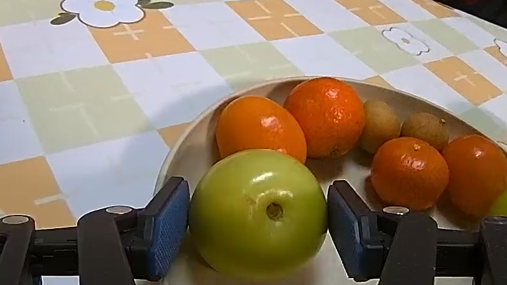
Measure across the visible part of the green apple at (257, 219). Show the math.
Real span ≈ 4.1 cm
Edge pixels: (257, 149), (257, 280)
Span in the image = 280 − 149 = 131 px
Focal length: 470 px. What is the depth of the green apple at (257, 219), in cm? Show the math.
Distance from the camera = focal length × real span ÷ span in the image = 470 × 4.1 ÷ 131 = 14.7 cm
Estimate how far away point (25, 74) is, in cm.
22.4
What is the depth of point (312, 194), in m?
0.142
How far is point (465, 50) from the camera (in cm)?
39.4
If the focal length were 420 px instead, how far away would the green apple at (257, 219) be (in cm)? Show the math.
Distance from the camera = focal length × real span ÷ span in the image = 420 × 4.1 ÷ 131 = 13.1 cm
